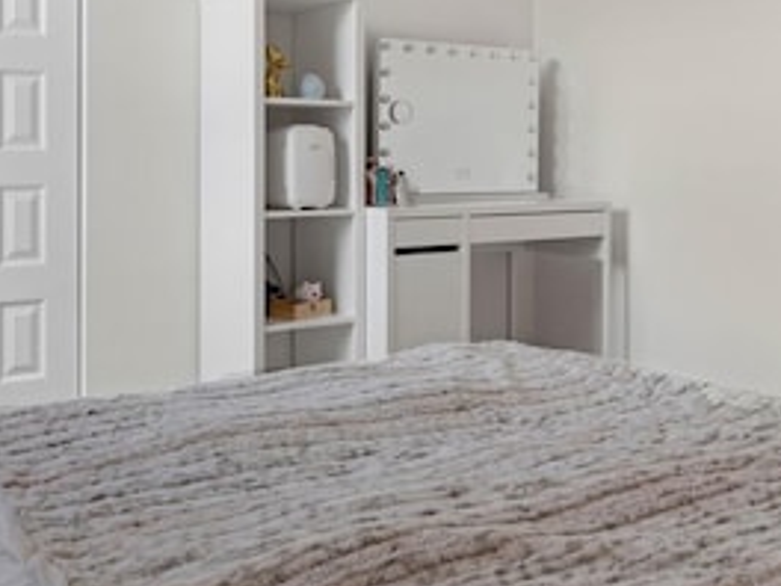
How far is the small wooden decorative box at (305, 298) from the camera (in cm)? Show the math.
Edge pixels: (264, 302), (335, 301)
Actual span ≈ 23.8 cm
Span in the image = sqrt((335 - 264)^2 + (302 - 301)^2) = 71 px
Focal length ≈ 990 px
Distance = focal length * actual span / span in the image = 990 * 23.8 / 71 = 331.9 cm
